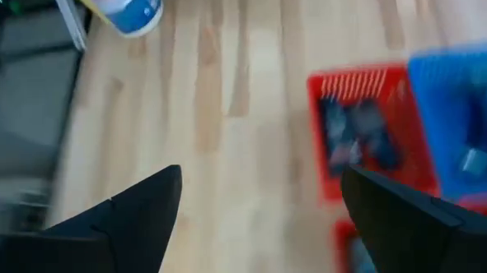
| the red basket at 377,81 forward distance from tips along the tool axis | 0.232 m. |
| the red basket at 377,81 lateral side relative to the gripper | Right. |
| forward distance from the jaw tips along the tool axis to the blue basket at 442,69 | 0.208 m. |
| finger alignment to the blue basket at 442,69 | Right by 0.213 m, up by 0.019 m. |
